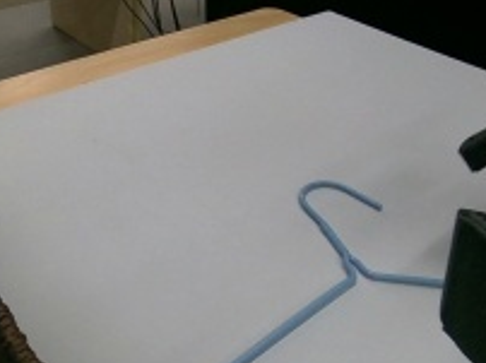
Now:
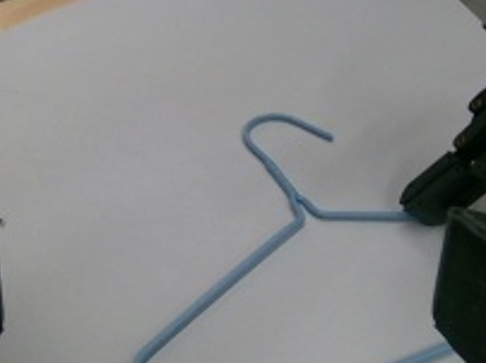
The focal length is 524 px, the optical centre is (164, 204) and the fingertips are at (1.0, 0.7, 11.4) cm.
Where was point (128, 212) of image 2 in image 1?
[195, 257]
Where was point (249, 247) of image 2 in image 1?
[305, 298]
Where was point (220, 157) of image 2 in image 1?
[277, 216]
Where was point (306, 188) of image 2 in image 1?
[358, 251]
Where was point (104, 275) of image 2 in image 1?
[174, 311]
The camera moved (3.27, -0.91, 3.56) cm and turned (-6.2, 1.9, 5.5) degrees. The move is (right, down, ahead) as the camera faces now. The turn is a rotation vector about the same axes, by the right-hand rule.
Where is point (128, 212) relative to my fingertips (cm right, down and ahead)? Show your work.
Match in image 1: (195, 257)
Lens distortion: small
With the camera's turn undone = (195, 257) rotated by (6.2, -1.9, -5.5) degrees = (180, 198)
Shift in x = 180 - 128 = 52 px
Pixels from centre = 180 - 164 = 16 px
Depth = (focal length · move right - pixels from centre · move ahead) / shift = (524 · 3.27 - 16 · 3.56) / 52 = (1713.48 - 56.96) / 52 = 1656.52 / 52 = 31.9 cm
Right of the camera = (x - centre x) · depth / focal length = (128 - 164) · 31.9 / 524 = -2.2 cm
Down from the camera = (y - centre y) · depth / focal length = (212 - 204) · 31.9 / 524 = 0.5 cm
From the fingertips = (right, down, depth) - fingertips = (-2.2, 0.5, 31.9) - (1.0, 0.7, 11.4) = (-3.2, -0.2, 20.5) cm
Between the fingers? no
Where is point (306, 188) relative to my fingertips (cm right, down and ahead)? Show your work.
Match in image 1: (358, 251)
Lens distortion: small
With the camera's turn undone = (358, 251) rotated by (6.2, -1.9, -5.5) degrees = (339, 176)
Shift in x = 339 - 306 = 33 px
Pixels from centre = 339 - 164 = 175 px
Depth = (focal length · move right - pixels from centre · move ahead) / shift = (524 · 3.27 - 175 · 3.56) / 33 = (1713.48 - 623) / 33 = 1090.48 / 33 = 33.0 cm
Right of the camera = (x - centre x) · depth / focal length = (306 - 164) · 33.0 / 524 = 8.9 cm
Down from the camera = (y - centre y) · depth / focal length = (188 - 204) · 33.0 / 524 = -1.0 cm
From the fingertips = (right, down, depth) - fingertips = (8.9, -1.0, 33.0) - (1.0, 0.7, 11.4) = (7.9, -1.7, 21.6) cm
Between the fingers? no
